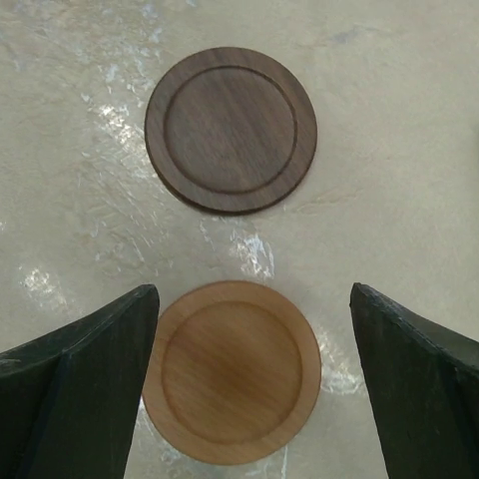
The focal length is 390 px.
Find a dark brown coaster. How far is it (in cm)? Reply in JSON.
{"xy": [231, 119], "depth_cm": 20.6}
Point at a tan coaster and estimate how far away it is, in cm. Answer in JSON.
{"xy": [233, 379], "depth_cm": 19.4}
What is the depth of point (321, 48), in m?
0.219
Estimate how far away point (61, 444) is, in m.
0.075
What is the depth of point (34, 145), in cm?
19.9
